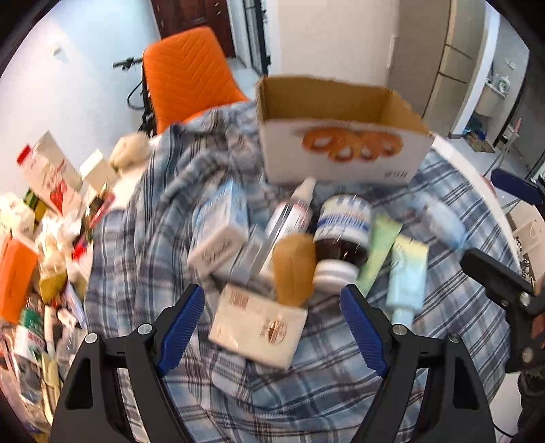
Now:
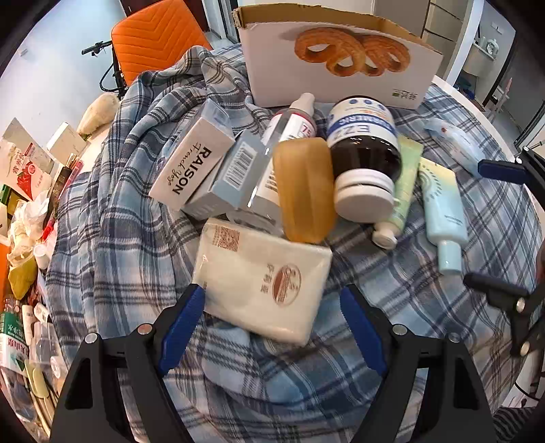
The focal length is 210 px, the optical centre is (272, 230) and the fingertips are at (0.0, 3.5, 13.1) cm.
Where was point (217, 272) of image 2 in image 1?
[230, 321]
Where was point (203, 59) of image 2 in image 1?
[227, 126]
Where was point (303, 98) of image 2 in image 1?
[306, 185]
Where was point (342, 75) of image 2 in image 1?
[340, 162]
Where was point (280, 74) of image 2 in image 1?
[290, 161]
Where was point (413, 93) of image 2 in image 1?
[404, 172]
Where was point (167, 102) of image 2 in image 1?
[195, 167]
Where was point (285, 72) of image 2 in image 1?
[294, 159]
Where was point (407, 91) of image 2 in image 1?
[398, 172]
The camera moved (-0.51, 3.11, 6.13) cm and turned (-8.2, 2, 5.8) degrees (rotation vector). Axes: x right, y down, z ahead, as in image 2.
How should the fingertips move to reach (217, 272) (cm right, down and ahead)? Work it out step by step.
Same point in image 1: (230, 321)
Lens distortion: too large to triangulate
Estimated depth ≈ 10.7 cm
Right of the camera = (x − centre x) × depth / focal length = (217 − 272) × 10.7 / 210 = -2.8 cm
Down from the camera = (y − centre y) × depth / focal length = (272 − 230) × 10.7 / 210 = 2.1 cm
From the fingertips = (right, down, depth) − fingertips = (-2.8, 2.1, 10.7) − (0.0, 3.5, 13.1) = (-2.8, -1.4, -2.4) cm
Between the fingers? maybe
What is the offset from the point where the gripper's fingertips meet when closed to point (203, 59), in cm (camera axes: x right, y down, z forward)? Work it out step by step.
Same point in image 1: (227, 126)
Lens distortion: too large to triangulate
Estimated depth ≈ 18.4 cm
Right of the camera ≈ -8.6 cm
Down from the camera ≈ -21.1 cm
From the fingertips = (right, down, depth) − fingertips = (-8.6, -21.1, 18.4) − (0.0, 3.5, 13.1) = (-8.6, -24.6, 5.3) cm
Between the fingers? no
